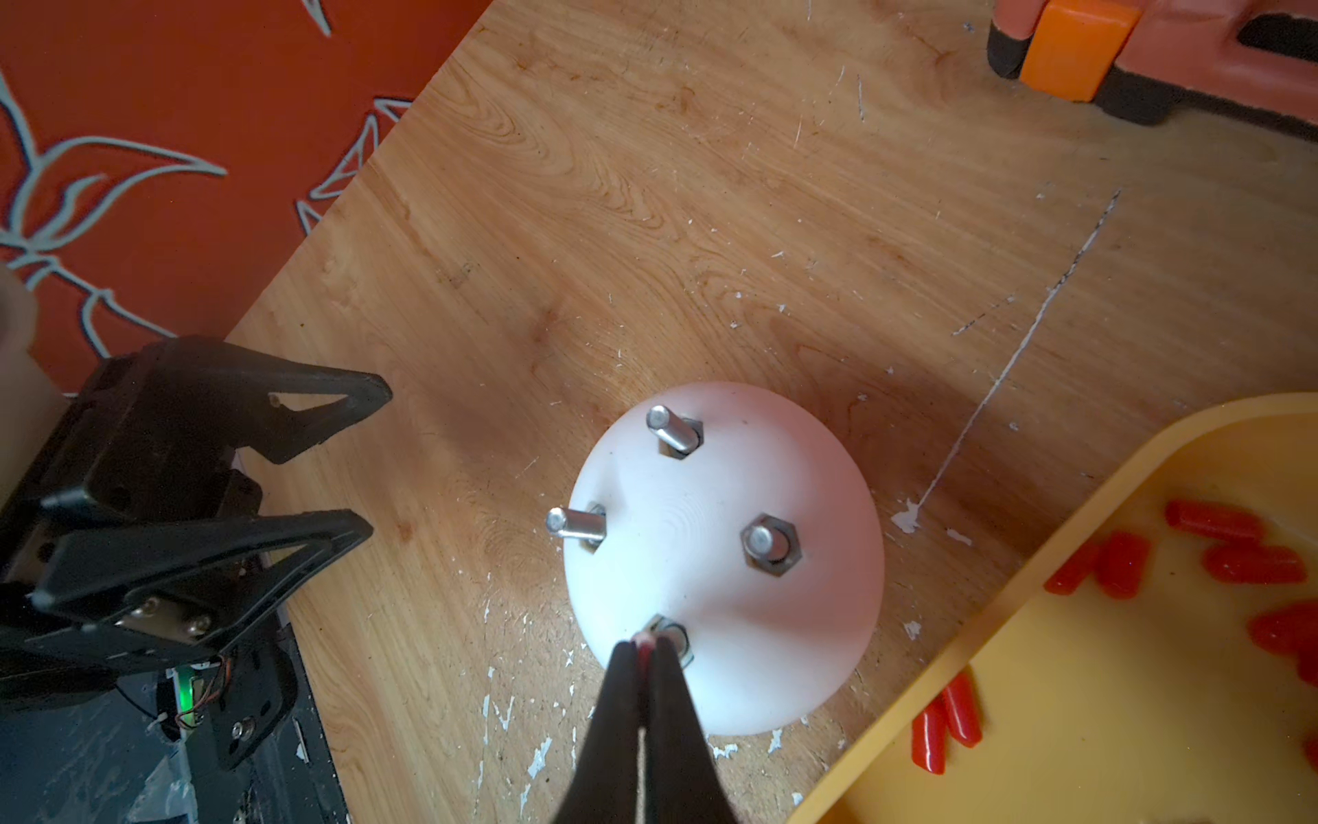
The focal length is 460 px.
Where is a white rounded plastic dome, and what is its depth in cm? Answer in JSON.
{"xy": [776, 630], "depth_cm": 12.1}
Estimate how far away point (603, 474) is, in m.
0.150
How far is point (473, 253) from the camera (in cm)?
37.8
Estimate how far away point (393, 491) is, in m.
0.341
